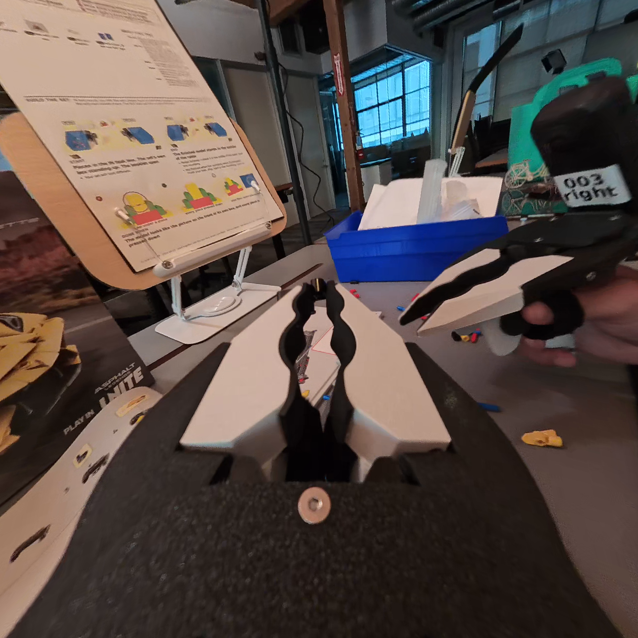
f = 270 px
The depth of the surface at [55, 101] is 33.5 cm.
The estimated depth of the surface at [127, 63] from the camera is 40.1 cm.
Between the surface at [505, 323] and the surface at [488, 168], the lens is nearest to the surface at [505, 323].
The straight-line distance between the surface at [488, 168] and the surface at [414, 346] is 291.3 cm.
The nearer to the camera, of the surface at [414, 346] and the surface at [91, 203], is the surface at [414, 346].
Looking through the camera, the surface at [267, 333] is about 10.1 cm away.
